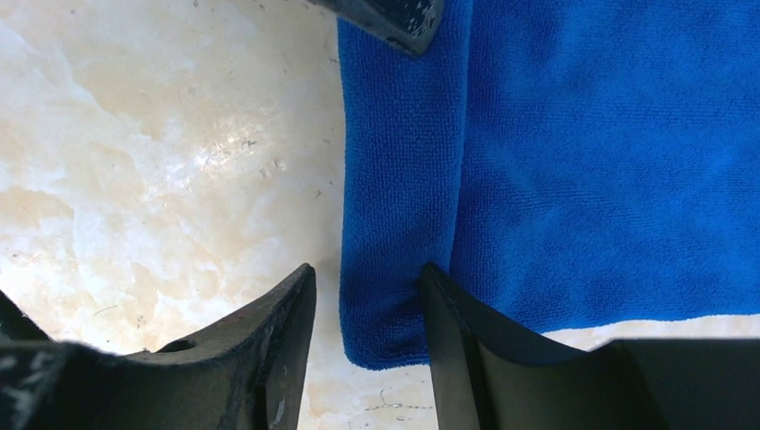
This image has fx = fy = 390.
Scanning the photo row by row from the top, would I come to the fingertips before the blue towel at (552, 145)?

No

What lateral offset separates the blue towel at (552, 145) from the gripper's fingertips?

Right by 6.9 cm

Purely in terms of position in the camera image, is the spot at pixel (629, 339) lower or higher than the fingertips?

Lower

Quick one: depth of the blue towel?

14.5 cm

